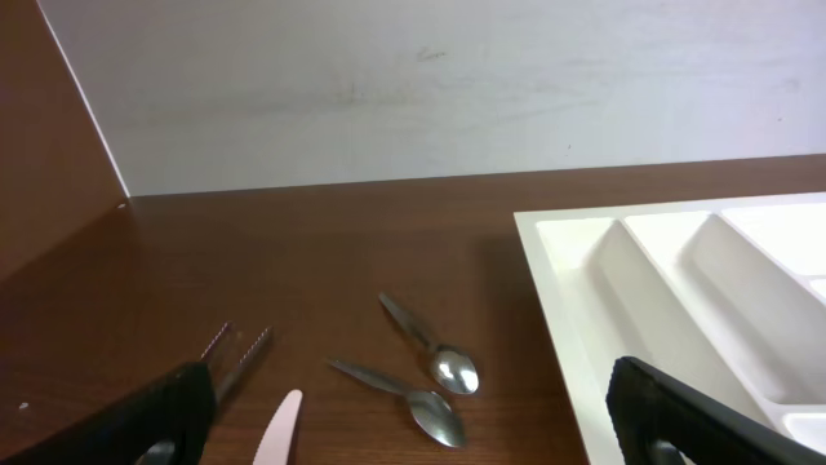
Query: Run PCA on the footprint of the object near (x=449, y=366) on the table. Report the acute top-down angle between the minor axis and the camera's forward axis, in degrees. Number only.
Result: 58
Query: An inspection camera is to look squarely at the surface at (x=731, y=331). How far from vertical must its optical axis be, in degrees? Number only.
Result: 2
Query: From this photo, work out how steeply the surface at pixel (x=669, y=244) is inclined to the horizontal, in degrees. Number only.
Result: 84
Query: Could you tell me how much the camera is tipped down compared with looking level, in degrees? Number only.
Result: 30
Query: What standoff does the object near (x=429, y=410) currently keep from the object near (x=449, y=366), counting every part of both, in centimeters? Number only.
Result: 1.2
